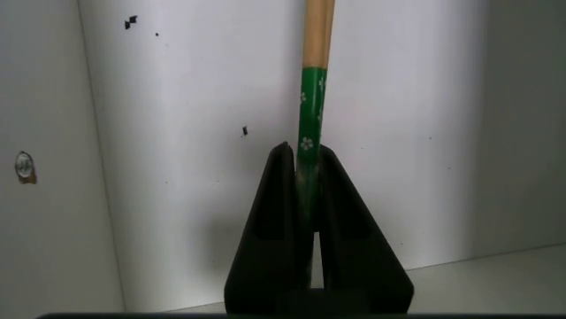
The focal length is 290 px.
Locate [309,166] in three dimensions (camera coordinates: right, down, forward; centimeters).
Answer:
(1.0, 0.3, 10.7)

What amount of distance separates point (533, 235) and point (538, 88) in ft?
0.36

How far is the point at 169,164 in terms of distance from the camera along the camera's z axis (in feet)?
0.53

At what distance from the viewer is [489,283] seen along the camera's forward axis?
0.603ft

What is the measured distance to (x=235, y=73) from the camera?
162mm

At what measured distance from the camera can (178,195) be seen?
0.542 ft

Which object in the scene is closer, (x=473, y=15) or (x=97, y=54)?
(x=97, y=54)

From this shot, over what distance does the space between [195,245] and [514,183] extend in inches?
8.89

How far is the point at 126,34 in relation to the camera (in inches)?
5.87

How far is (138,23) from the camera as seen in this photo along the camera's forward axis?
0.15 m

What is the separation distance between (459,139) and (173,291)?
0.684ft

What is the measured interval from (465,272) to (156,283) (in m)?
0.20

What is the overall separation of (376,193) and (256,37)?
122 millimetres

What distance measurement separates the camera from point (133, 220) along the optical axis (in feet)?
0.53

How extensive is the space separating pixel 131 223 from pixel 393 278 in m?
0.15

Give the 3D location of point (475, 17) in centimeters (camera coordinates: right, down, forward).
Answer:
(12.5, -9.1, 18.4)

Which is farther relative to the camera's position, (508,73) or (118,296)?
(508,73)

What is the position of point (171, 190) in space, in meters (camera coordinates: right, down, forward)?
(-0.063, 0.018, 0.164)

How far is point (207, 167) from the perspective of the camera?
0.546 ft

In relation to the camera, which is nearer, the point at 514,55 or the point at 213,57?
the point at 213,57

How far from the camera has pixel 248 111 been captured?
16.6 centimetres
